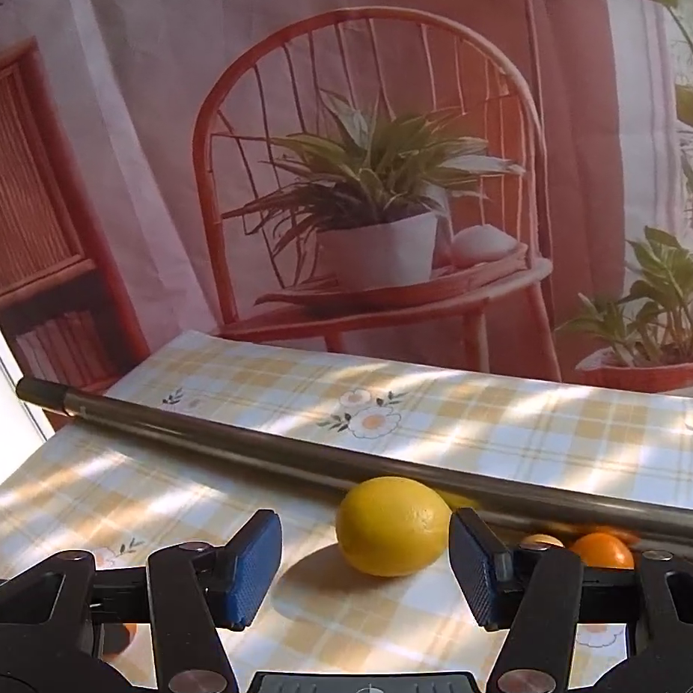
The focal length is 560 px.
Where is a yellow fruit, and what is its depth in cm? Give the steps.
Location: (391, 522)
Endpoints: (385, 576), (398, 477)
Size in pixels = √((398 - 385)² + (576 - 477)²) = 100 px
Physical size ≈ 5.2 cm
Depth = focal length · physical size / size in pixels = 560 · 5.2 / 100 = 29.1 cm
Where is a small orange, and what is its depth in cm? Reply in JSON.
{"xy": [599, 550], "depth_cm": 24.2}
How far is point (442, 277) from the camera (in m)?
0.652
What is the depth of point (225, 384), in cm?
51.2
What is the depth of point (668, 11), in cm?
48.6
